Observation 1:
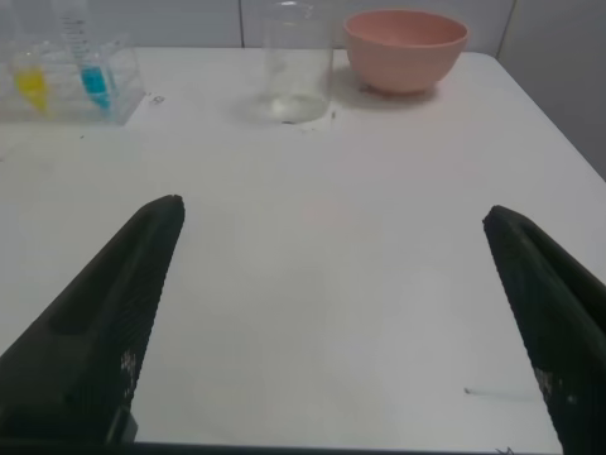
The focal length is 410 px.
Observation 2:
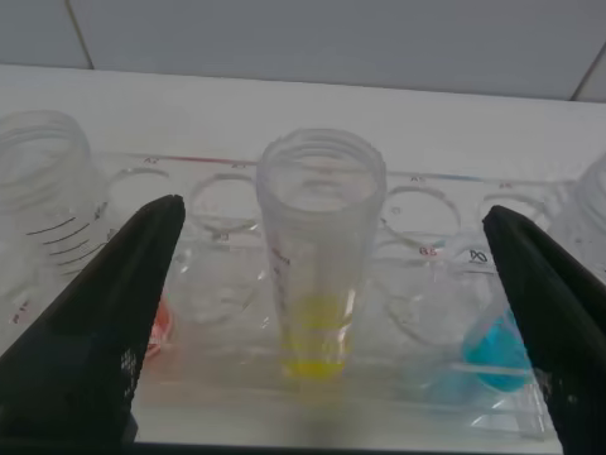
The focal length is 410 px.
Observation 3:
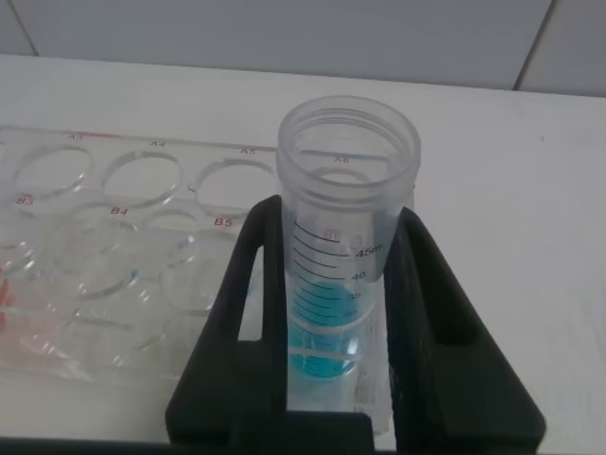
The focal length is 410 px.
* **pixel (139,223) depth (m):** 0.22
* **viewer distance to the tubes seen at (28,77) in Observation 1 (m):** 0.45
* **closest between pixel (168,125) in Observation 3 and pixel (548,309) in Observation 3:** pixel (548,309) in Observation 3
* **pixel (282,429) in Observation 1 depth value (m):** 0.21
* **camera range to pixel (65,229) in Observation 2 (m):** 0.10
